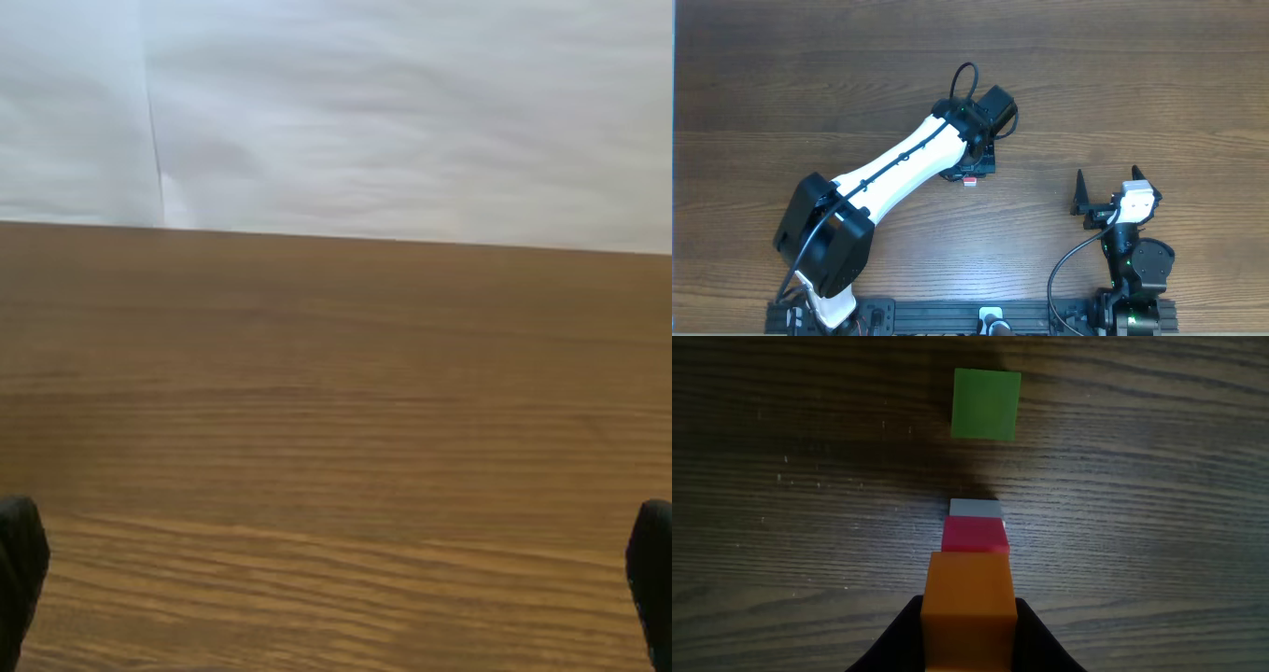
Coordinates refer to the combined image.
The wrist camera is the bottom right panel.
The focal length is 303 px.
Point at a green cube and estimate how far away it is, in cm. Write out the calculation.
Position in the image: (986, 404)
Edge pixels: (983, 438), (988, 370)
Span in pixels = sqrt((988 - 983)**2 + (438 - 370)**2) = 68 px
Actual span ~ 2.6 cm
Depth = focal length * actual span / span in pixels = 303 * 2.6 / 68 = 11.6 cm
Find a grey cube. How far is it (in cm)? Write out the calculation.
Position in the image: (977, 508)
Edge pixels: (949, 506), (1000, 509)
Span in pixels = sqrt((1000 - 949)**2 + (509 - 506)**2) = 51 px
Actual span ~ 2.6 cm
Depth = focal length * actual span / span in pixels = 303 * 2.6 / 51 = 15.4 cm
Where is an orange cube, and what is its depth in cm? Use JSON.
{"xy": [968, 587], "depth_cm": 8.8}
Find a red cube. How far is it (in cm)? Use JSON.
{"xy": [974, 534], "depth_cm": 12.5}
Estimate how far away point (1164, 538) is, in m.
0.172
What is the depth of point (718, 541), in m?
0.169
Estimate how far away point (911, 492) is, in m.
0.159
